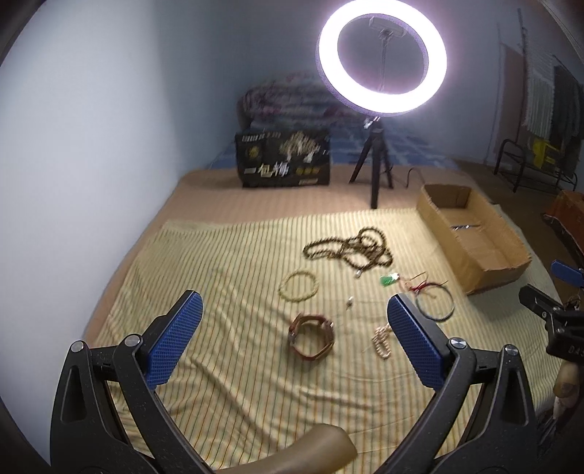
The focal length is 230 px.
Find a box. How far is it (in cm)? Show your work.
Location: (287, 157)
Edges: (236, 159), (329, 157)
Size in pixels = sqrt((329 - 236)**2 + (159 - 157)**2) = 93 px
Physical size ~ 23.1 cm
Depth = focal length * physical size / size in pixels = 230 * 23.1 / 93 = 57.1 cm
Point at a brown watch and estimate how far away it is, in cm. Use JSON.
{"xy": [325, 325], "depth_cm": 26.1}
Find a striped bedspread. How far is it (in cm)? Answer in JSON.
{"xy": [238, 394], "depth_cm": 20.8}
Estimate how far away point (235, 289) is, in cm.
33.1
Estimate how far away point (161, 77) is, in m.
0.447
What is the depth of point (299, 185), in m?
0.570
